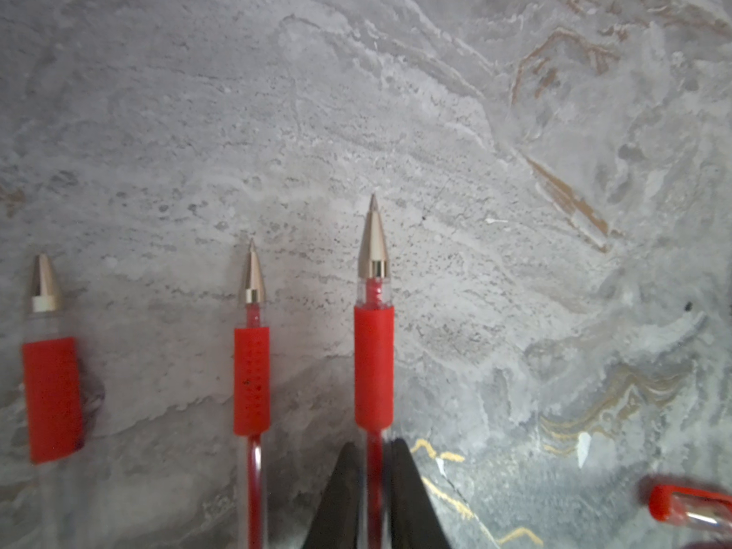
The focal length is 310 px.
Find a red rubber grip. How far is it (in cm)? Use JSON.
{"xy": [49, 357], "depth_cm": 8.2}
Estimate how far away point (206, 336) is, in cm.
9.7
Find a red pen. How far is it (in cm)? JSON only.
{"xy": [686, 507], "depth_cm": 12.8}
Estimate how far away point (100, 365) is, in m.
0.091
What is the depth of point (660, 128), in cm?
14.6
